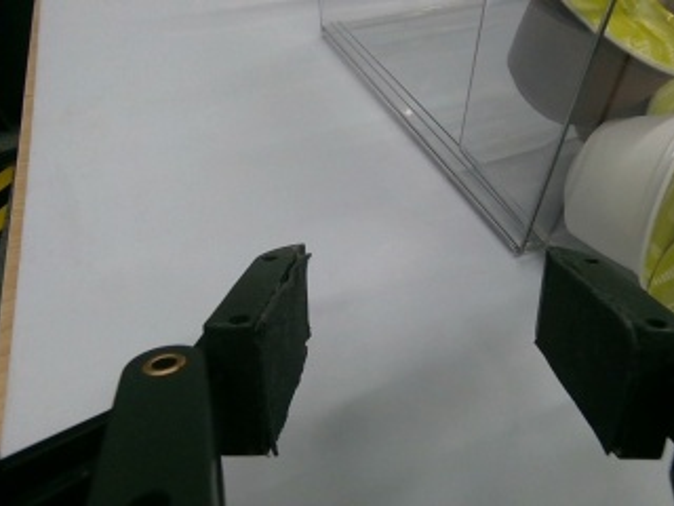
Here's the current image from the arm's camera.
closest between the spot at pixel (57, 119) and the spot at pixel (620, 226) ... the spot at pixel (620, 226)
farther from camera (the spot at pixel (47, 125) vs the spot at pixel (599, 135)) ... the spot at pixel (47, 125)
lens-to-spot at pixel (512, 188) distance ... 15.5 cm
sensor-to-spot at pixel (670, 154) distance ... 10.5 cm
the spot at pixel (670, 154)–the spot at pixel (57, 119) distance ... 24.6 cm
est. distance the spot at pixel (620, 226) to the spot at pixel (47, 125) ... 23.9 cm
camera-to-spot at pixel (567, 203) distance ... 13.0 cm
